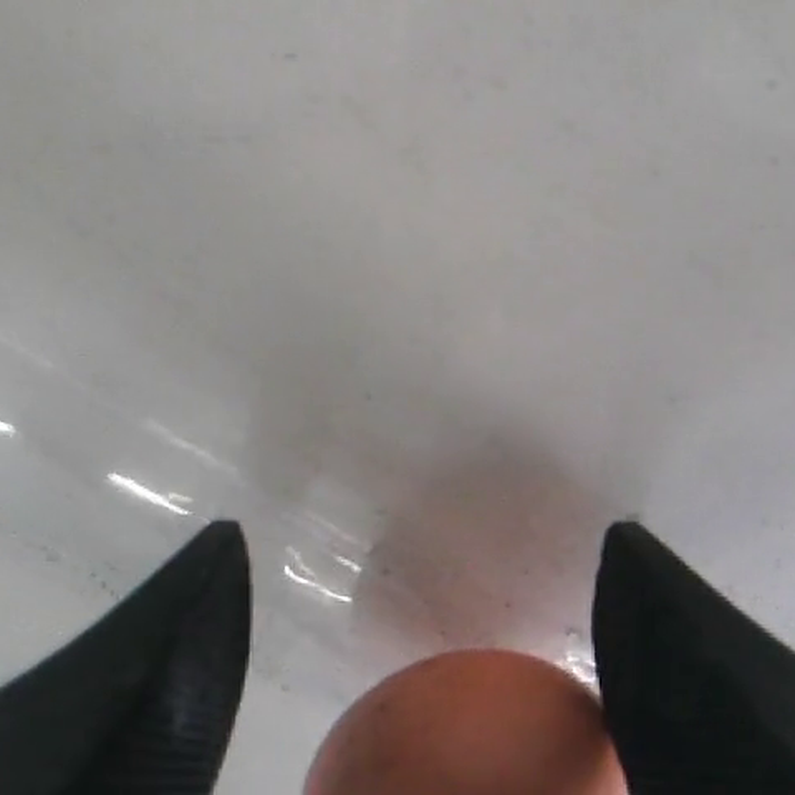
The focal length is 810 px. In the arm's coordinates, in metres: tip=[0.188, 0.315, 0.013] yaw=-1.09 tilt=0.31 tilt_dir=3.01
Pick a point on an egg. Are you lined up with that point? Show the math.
Egg: at (467, 729)
Spot straight below the gripper: (439, 530)
Error right in the picture ≈ 0.008 m
Error up in the picture ≈ -0.006 m
Picture right, in the arm's axes = (cos(yaw), sin(yaw)) = (cos(-1.09), sin(-1.09)) = (0.462, -0.887)
Picture up, in the arm's axes = (-sin(yaw), cos(yaw)) = (0.887, 0.462)
Move = error right × picture right + error up × picture up = 0.008 × (0.462, -0.887) + (-0.006) × (0.887, 0.462) = (-0.002, -0.010) m
Goal = tip + move = (0.188, 0.315) + (-0.002, -0.010) = (0.186, 0.305) m
Distance to move = √((-0.002)² + (-0.010)²) = 0.010 m
Lined up (within 0.02 m)? 0.010 < 0.02, so yes
